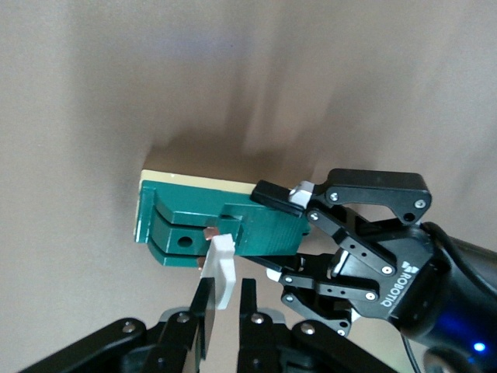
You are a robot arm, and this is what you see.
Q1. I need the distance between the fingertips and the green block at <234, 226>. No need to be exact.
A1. ~4 cm

